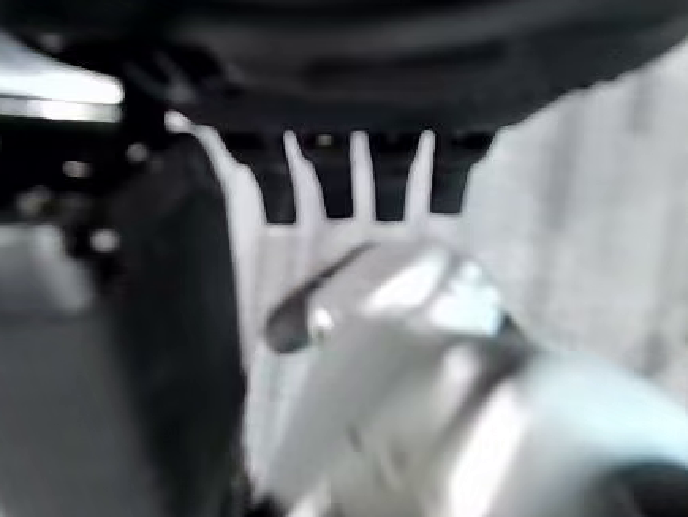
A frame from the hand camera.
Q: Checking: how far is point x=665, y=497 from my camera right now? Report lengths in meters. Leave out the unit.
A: 0.08
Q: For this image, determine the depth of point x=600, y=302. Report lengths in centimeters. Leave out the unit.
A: 51
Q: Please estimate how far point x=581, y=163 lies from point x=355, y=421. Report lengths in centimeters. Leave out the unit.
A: 47
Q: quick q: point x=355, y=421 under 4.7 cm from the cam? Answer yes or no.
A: no
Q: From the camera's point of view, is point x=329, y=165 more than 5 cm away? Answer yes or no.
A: yes
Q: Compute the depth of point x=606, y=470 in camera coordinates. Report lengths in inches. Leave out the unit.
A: 4
